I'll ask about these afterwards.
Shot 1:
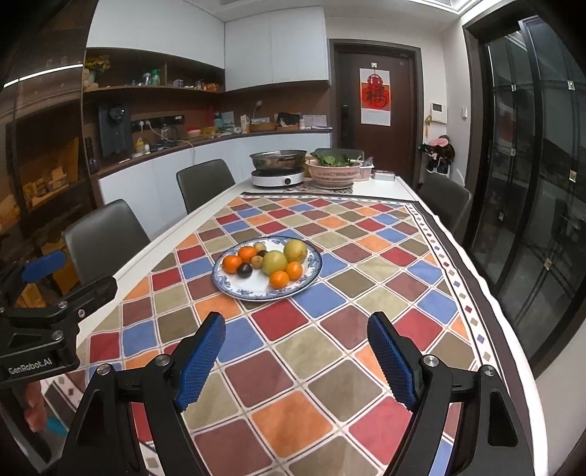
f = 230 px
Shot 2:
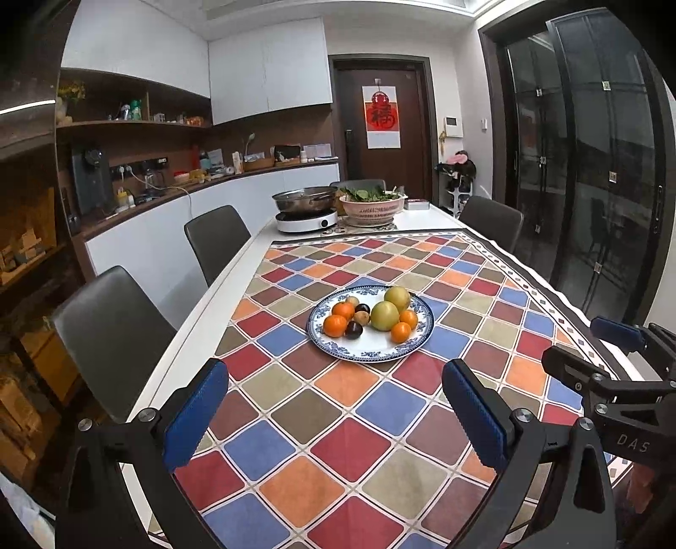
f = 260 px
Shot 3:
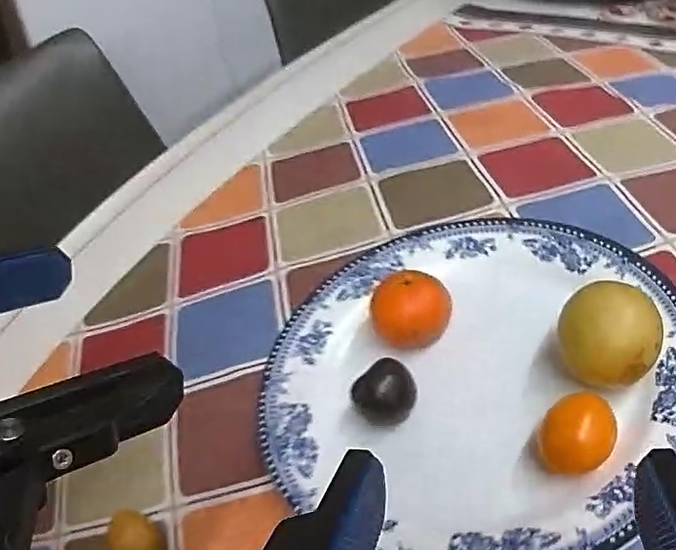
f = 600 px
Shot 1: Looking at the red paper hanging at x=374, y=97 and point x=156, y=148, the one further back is the red paper hanging at x=374, y=97.
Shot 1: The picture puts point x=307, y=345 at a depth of 0.29 m.
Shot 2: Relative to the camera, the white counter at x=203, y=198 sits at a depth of 1.41 m.
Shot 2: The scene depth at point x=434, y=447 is 0.23 m.
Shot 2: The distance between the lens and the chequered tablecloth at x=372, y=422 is 0.28 m.
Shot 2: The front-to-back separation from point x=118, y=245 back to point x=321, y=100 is 0.90 m.
